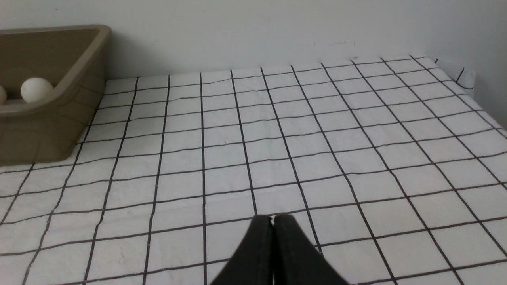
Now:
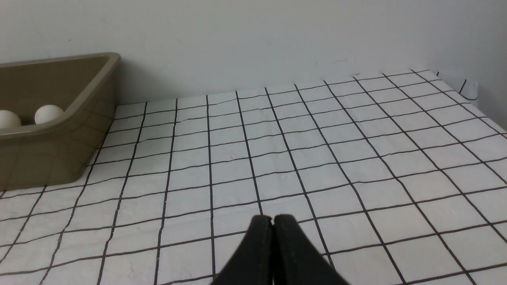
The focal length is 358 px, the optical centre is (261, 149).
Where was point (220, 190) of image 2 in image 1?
[212, 175]
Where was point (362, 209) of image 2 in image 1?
[354, 202]
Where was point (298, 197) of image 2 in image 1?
[291, 186]
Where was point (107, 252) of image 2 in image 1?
[97, 236]
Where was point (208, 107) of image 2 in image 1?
[202, 86]
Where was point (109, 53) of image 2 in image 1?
[99, 26]
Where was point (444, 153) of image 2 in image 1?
[438, 147]
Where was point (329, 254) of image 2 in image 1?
[320, 246]
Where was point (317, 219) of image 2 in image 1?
[310, 210]
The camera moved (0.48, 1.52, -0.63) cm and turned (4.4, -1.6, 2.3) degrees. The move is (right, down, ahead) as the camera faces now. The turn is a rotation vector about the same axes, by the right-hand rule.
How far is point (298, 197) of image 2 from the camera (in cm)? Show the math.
Same point in image 1: (291, 186)
Lens distortion: small
Without the rotation = (291, 186) rotated by (-4.4, 1.6, -2.3) degrees = (304, 213)
Shift in y = 213 - 197 = 16 px
Pixels from centre = 213 - 149 = 64 px
Depth = (focal length * move down - pixels from centre * move ahead) / shift = (358 * 1.52 - 64 * (-0.63)) / 16 = (544.16 - (-40.32)) / 16 = 584.48 / 16 = 36.5 cm
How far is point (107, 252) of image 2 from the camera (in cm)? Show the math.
Same point in image 1: (97, 236)
Lens distortion: small
Without the rotation = (97, 236) rotated by (-4.4, 1.6, -2.3) degrees = (110, 271)
Shift in y = 271 - 252 = 19 px
Pixels from centre = 271 - 149 = 122 px
Depth = (focal length * move down - pixels from centre * move ahead) / shift = (358 * 1.52 - 122 * (-0.63)) / 19 = (544.16 - (-76.86)) / 19 = 621.02 / 19 = 32.7 cm
